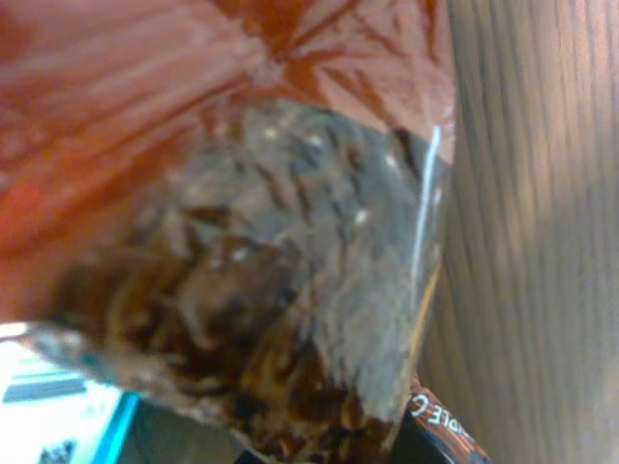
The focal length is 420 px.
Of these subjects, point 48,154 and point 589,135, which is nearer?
point 48,154

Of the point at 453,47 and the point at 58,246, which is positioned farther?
the point at 453,47

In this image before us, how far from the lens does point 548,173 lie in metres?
0.11

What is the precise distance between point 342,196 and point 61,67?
0.05 meters

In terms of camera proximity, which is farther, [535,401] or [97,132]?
[535,401]

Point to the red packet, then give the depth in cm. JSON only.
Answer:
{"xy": [239, 232], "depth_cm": 7.0}

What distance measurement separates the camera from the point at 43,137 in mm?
66

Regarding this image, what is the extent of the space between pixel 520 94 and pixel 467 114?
0.052 feet

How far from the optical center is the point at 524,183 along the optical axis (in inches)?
4.10

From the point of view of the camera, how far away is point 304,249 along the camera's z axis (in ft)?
0.24

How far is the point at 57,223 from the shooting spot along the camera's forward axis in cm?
6.5

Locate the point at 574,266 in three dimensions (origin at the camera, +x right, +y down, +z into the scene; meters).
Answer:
(0.078, 0.010, 0.120)

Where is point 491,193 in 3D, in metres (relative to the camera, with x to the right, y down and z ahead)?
(0.045, -0.009, 0.101)

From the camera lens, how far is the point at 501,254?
0.11m

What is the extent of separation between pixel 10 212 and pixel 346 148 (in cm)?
5.5

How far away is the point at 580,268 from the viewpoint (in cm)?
12.2

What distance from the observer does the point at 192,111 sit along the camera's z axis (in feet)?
0.23

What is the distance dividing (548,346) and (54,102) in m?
0.14
